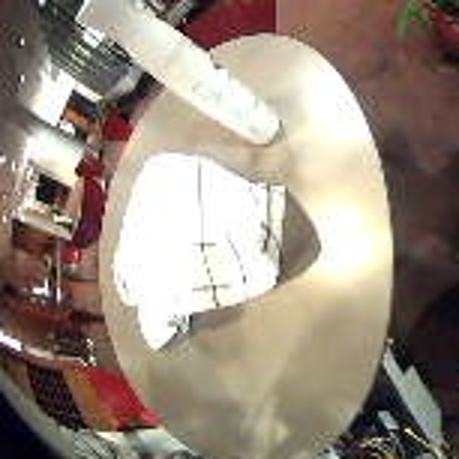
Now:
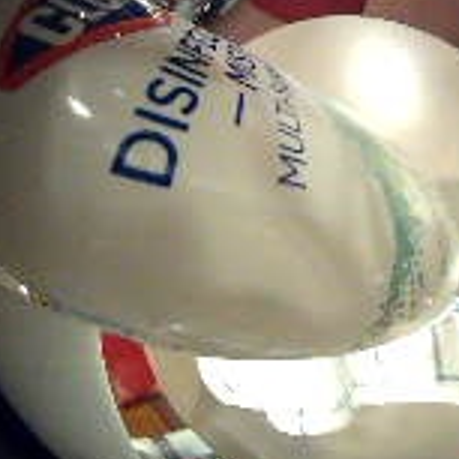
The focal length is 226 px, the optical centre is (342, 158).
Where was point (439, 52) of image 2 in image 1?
[279, 42]
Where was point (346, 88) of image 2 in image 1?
hidden
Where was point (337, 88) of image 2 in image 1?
hidden
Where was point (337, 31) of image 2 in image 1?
[227, 48]
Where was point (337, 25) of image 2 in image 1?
[228, 44]
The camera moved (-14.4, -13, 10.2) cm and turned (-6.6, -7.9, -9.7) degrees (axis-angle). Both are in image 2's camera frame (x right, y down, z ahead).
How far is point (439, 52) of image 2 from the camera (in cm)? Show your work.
In image 1: (279, 42)
Lens distortion: too large to triangulate
Estimated depth: about 25.5 cm
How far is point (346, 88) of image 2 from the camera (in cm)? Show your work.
In image 1: hidden, so can't triangulate
Estimated depth: about 30.0 cm
